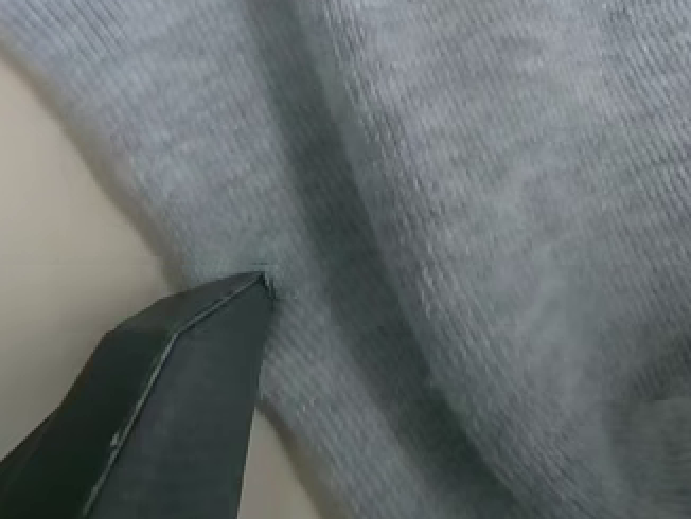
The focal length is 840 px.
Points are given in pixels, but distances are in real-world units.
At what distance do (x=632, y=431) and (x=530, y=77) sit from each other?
0.04m

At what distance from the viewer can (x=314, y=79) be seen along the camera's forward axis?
9.9 centimetres

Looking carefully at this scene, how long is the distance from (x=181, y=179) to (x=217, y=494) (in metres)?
0.04

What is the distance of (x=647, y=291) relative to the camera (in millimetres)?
99

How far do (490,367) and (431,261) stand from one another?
13mm

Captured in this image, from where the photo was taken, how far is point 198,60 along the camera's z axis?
0.10 m

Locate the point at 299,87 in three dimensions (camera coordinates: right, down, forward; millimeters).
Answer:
(-5, -20, 99)

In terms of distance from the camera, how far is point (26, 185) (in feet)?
0.35

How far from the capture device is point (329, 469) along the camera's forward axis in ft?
0.32

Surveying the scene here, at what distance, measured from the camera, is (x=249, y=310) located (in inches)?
3.60

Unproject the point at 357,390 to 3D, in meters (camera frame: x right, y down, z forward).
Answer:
(0.001, 0.015, 0.099)

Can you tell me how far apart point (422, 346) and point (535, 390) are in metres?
0.01

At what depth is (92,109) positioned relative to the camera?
10.3 centimetres

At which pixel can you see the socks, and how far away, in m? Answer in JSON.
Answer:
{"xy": [488, 145], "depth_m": 0.095}

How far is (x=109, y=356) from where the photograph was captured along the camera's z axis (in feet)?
0.24
